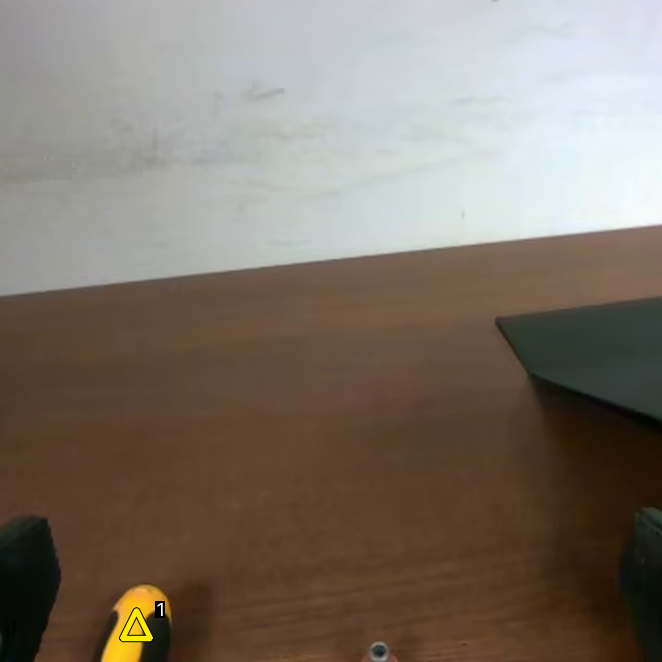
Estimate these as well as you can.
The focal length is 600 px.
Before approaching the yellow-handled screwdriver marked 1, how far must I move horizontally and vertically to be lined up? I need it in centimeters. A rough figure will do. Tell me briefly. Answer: Move 8 centimeters left and 14 centimeters down.
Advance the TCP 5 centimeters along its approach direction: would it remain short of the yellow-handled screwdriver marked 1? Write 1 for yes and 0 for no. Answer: 1
